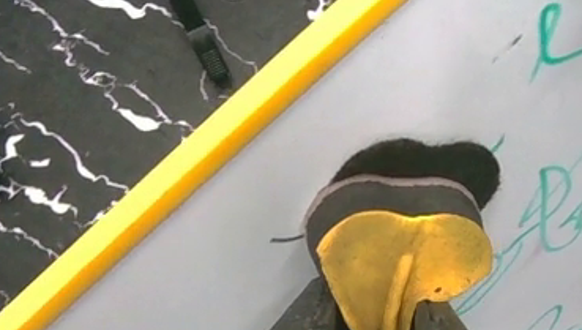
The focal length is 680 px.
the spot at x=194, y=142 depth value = 0.12 m
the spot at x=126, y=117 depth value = 0.43 m
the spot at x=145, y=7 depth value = 0.45 m
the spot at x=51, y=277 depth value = 0.13 m
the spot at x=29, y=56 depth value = 0.45 m
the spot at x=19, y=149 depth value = 0.44 m
